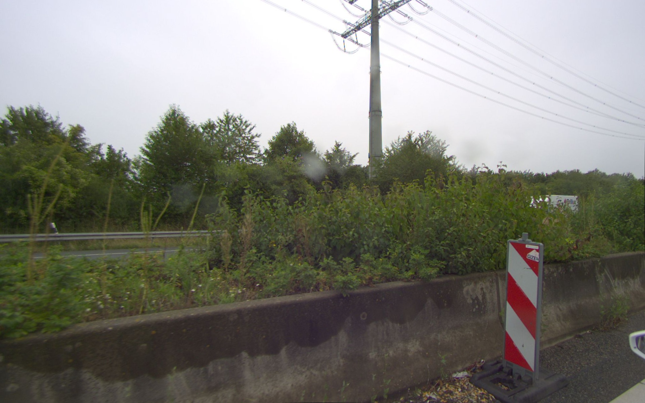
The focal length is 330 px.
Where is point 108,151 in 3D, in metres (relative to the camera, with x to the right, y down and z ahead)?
(-15.95, -3.71, 24.32)

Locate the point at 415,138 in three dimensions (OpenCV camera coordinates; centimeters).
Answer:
(919, -637, 3353)

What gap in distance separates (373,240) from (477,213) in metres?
1.46

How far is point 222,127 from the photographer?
3283 cm

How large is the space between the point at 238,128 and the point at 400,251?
30193 millimetres

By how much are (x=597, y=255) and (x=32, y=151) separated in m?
25.8

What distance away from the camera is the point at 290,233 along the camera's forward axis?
13.1ft

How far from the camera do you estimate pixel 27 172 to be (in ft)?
57.5

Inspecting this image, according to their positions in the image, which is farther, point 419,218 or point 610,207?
point 610,207

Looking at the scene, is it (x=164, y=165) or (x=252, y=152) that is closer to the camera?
(x=164, y=165)

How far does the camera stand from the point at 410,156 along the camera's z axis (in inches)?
1298

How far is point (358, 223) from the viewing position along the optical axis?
348 centimetres

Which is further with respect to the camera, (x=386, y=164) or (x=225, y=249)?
(x=386, y=164)

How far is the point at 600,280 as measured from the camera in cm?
477

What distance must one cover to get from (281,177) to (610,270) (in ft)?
69.7

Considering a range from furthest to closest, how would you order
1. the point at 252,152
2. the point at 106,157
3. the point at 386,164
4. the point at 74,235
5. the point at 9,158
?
1. the point at 386,164
2. the point at 252,152
3. the point at 106,157
4. the point at 9,158
5. the point at 74,235

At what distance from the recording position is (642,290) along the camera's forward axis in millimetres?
5301

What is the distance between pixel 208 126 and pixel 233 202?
1063 cm

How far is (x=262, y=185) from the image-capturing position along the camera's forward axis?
2508cm

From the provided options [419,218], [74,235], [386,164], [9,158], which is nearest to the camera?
[419,218]

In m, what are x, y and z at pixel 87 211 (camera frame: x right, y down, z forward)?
(-14.08, 0.42, 19.65)

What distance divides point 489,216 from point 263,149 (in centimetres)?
2992

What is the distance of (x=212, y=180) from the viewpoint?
75.3ft
